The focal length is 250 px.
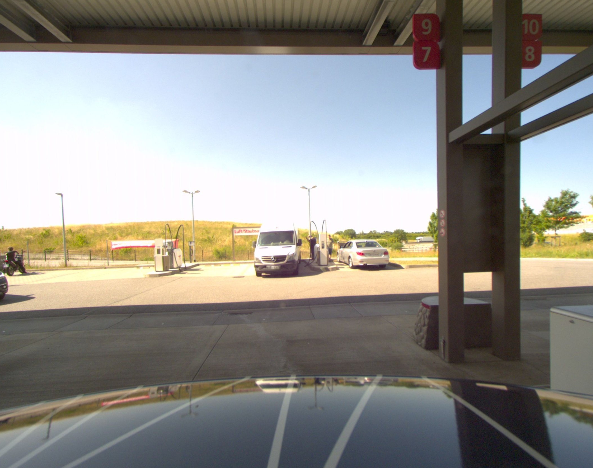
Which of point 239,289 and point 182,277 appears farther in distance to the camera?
point 182,277

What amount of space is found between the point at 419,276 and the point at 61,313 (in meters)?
12.0

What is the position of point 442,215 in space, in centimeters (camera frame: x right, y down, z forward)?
(170, -21, 302)

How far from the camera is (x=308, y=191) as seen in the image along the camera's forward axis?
18281 mm

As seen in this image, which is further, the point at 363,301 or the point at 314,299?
the point at 314,299

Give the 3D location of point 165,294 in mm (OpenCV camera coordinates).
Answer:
(-4493, 2081, 8534)

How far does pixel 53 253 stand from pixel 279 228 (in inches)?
1561

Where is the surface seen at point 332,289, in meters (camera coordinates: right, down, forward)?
(1.17, 1.86, 8.43)

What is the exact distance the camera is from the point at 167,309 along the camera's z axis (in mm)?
6582

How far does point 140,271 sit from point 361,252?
43.1 ft

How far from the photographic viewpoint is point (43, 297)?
867 centimetres

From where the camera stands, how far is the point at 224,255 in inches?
1392

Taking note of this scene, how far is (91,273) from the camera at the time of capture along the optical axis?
15.2m

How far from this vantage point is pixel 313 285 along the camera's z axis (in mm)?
9394

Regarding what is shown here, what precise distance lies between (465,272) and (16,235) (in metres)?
62.5

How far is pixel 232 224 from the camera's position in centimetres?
6352

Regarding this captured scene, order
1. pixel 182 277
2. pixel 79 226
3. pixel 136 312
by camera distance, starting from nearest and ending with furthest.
pixel 136 312
pixel 182 277
pixel 79 226

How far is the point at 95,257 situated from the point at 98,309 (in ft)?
109

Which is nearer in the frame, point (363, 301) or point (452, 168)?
point (452, 168)

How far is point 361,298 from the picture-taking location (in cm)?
703

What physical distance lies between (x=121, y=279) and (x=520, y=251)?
14786 millimetres

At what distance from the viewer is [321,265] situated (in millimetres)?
12999

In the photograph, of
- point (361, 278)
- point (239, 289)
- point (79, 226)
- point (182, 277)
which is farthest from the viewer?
point (79, 226)
